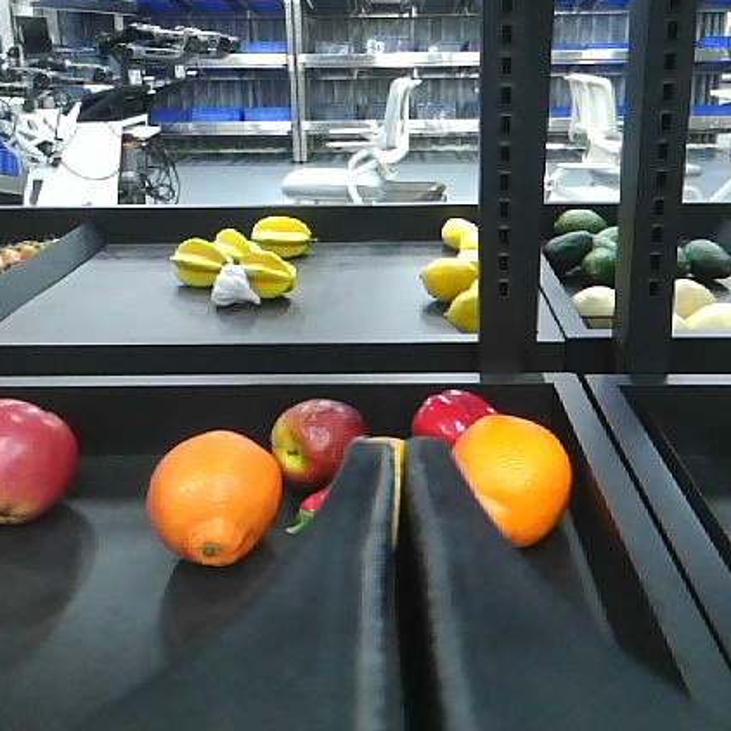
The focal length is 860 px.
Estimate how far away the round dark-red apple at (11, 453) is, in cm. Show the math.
Real size ≈ 9.2 cm
Edges: (11, 399), (11, 522)
Size in the image = 522 - 399 = 123 px
Distance from the camera = focal length · real size / size in the image = 860 · 9.2 / 123 = 64.3 cm
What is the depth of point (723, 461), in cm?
75.8
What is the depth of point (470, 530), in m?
0.092
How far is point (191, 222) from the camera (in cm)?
152.6
